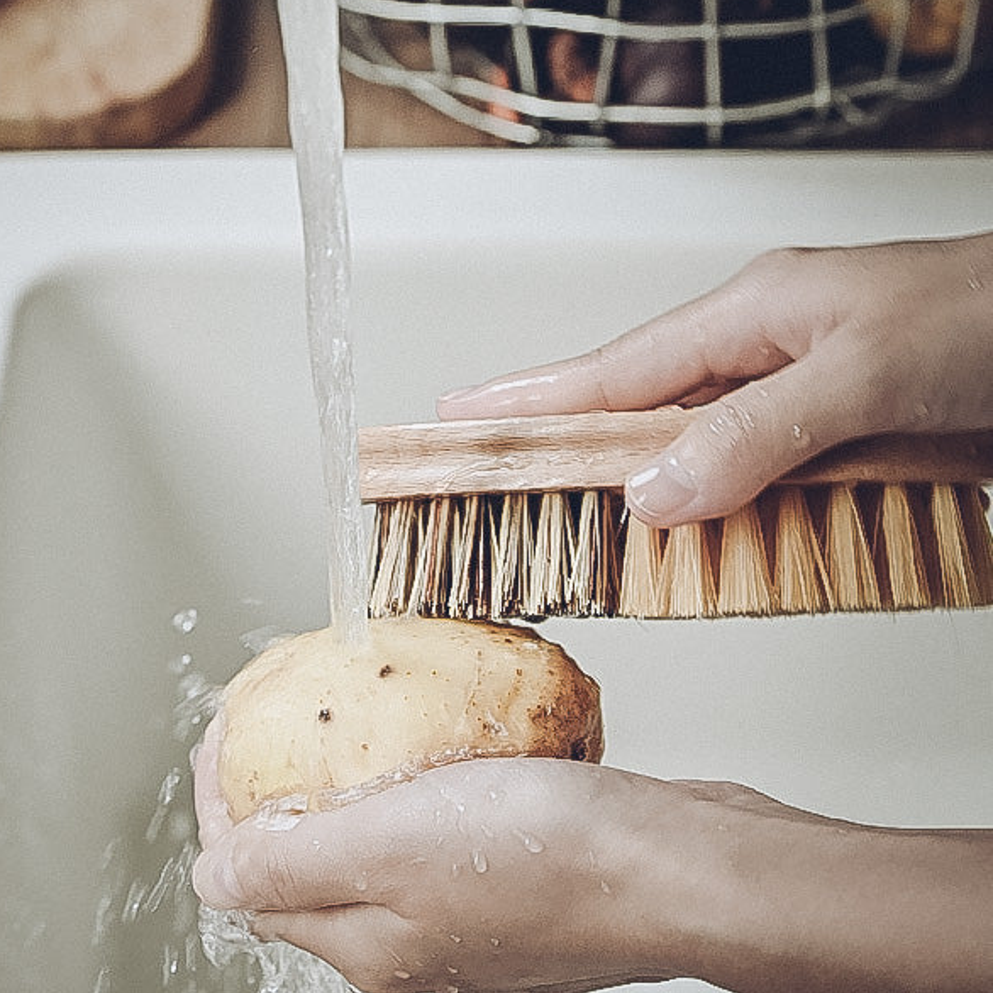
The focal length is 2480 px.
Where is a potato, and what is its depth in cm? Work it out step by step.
Position in the image: (397, 709)
Endpoints: (224, 732), (593, 682)
Size in the image = sqrt((593 - 224)^2 + (732 - 682)^2) = 372 px
Real size: about 9.4 cm
Depth = focal length * real size / size in the image = 2480 * 9.4 / 372 = 62.7 cm
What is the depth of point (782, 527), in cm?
64.9
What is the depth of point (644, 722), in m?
0.830
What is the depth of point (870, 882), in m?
0.544
